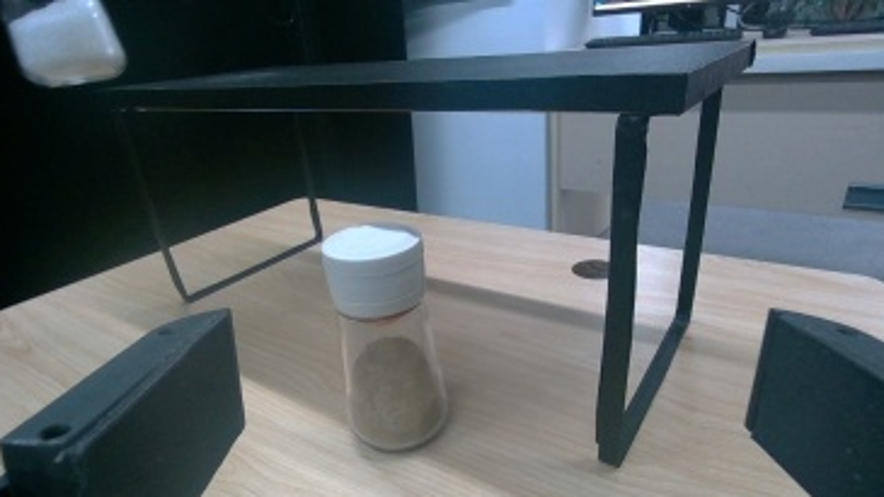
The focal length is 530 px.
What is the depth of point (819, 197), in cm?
157.8
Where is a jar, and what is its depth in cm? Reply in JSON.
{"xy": [69, 49], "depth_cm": 41.6}
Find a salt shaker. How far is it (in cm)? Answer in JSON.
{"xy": [374, 270], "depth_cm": 32.3}
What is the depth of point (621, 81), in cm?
24.2
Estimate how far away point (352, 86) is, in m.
0.334
